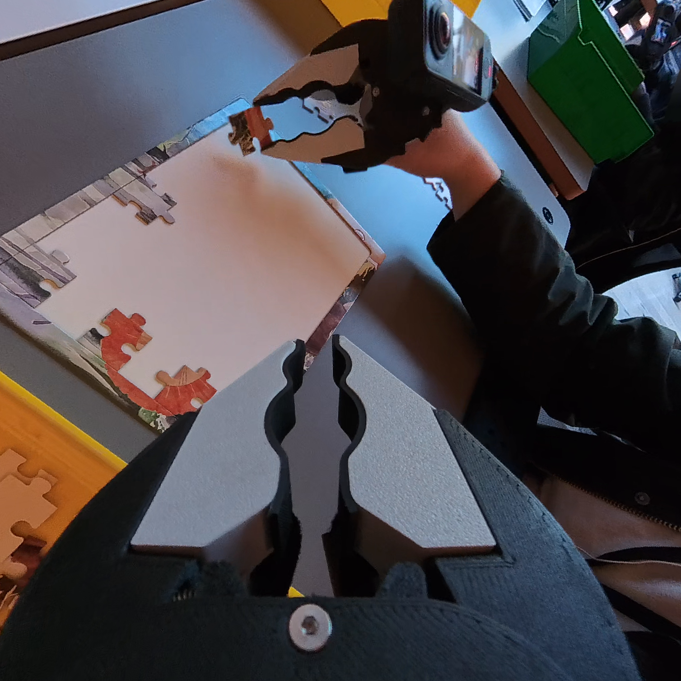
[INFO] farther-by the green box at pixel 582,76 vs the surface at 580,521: 38.7cm
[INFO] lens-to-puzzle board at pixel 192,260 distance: 29.7cm
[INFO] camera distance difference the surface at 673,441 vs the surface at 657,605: 7.1cm
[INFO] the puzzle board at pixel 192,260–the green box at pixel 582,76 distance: 87.3cm
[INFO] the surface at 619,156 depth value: 88.3cm
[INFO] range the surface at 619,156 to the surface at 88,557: 113.9cm
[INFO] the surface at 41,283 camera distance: 23.2cm
